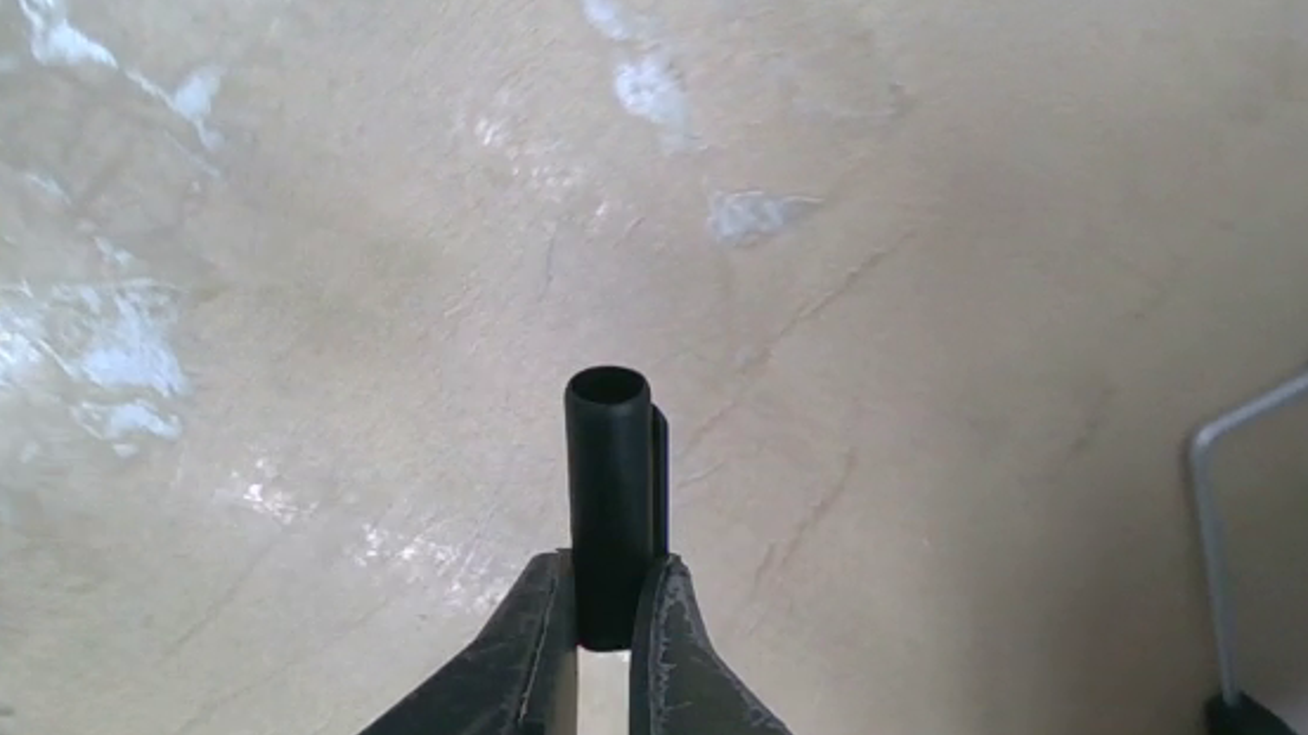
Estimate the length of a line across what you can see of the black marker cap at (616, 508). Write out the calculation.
Real span ≈ 1.3 cm
Opposite edges: (571, 510), (668, 506)
Span in the image = √((668 − 571)² + (510 − 506)²) = 97 px
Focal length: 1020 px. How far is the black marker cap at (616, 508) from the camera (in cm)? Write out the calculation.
Distance = focal length × real span ÷ span in the image = 1020 × 1.3 ÷ 97 = 13.7 cm
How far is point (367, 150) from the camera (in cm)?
20.8
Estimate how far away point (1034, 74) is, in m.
0.25
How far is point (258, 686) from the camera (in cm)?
23.4
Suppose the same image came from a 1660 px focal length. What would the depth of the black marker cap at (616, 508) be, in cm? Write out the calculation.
Distance = focal length × real span ÷ span in the image = 1660 × 1.3 ÷ 97 = 22.2 cm
